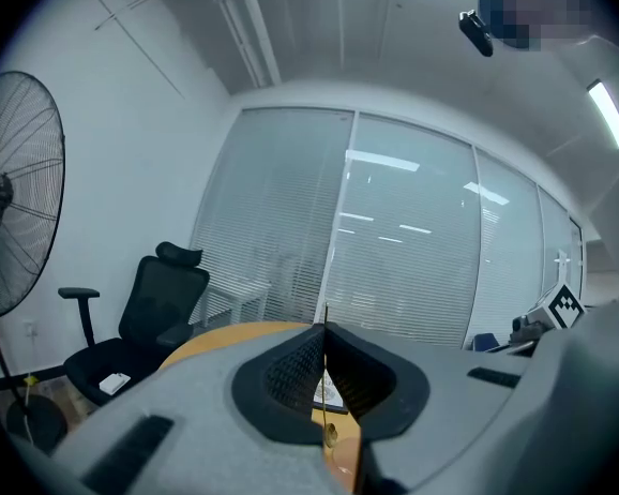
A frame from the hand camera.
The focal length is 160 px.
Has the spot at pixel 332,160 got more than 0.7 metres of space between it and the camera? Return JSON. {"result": true}
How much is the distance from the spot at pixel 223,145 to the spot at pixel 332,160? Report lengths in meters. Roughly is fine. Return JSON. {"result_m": 0.96}
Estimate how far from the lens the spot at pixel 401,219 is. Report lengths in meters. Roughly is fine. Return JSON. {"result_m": 0.92}
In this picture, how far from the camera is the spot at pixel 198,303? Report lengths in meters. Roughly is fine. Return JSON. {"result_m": 1.07}
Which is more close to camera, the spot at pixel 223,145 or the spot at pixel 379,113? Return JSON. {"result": "spot at pixel 379,113"}
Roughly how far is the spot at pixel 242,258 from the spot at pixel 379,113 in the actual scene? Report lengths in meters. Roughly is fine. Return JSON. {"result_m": 1.53}
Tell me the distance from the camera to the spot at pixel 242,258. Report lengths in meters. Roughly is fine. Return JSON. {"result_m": 1.05}
